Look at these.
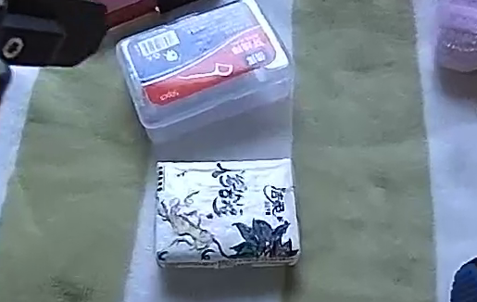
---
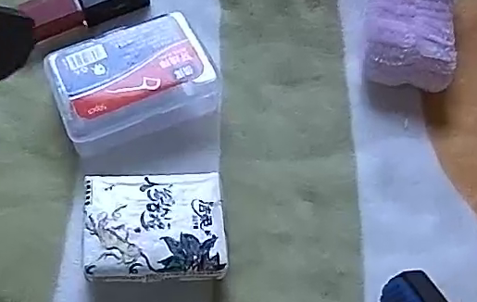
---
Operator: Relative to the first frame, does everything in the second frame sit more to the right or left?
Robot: left
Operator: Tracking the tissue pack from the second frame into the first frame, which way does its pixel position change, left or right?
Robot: right
